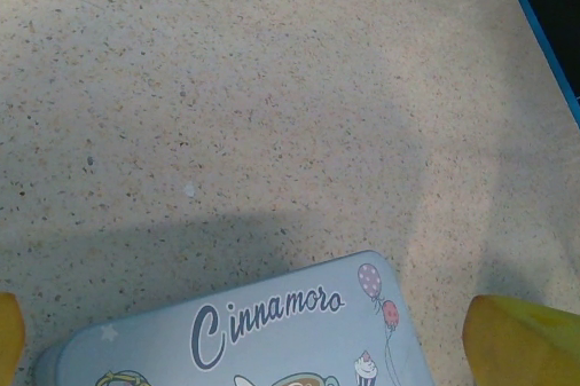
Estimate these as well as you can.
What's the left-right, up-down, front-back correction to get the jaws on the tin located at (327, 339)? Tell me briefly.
Shift 3.9 cm to the right, 9.2 cm down and 7.4 cm forward.
